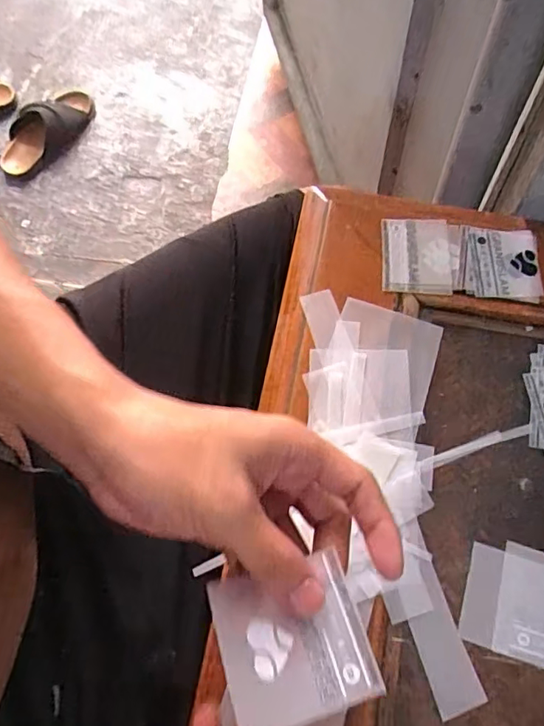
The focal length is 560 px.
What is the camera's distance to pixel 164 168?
124.4 centimetres

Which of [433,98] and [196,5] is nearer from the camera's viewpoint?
[433,98]

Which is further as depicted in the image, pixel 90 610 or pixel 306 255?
pixel 306 255

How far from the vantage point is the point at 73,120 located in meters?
1.30

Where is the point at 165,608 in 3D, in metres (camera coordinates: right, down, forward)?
(-0.069, 0.161, 0.371)

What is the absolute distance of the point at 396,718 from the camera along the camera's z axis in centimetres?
31.3

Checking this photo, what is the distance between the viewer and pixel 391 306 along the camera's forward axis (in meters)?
0.40

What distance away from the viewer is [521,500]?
1.222ft

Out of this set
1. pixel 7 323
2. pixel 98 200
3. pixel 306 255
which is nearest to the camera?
pixel 7 323

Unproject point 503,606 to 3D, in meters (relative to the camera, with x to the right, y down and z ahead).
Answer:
(0.138, 0.146, 0.322)

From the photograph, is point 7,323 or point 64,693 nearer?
point 7,323

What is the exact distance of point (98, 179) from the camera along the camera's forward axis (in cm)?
124.1

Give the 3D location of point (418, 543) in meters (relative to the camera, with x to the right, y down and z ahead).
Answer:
(0.091, 0.112, 0.337)

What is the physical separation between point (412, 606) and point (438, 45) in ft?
1.80

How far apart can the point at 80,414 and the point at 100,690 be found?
8.41 inches

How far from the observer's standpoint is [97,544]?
0.37m

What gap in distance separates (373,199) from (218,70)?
3.598 feet

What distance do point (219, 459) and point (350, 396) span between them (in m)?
0.15

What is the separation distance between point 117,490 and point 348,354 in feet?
0.64

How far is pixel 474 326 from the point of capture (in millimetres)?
397

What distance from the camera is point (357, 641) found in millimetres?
240

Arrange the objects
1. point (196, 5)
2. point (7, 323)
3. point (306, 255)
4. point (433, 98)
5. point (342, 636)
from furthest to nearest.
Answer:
point (196, 5), point (433, 98), point (306, 255), point (7, 323), point (342, 636)

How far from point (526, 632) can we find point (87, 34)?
1.59 m
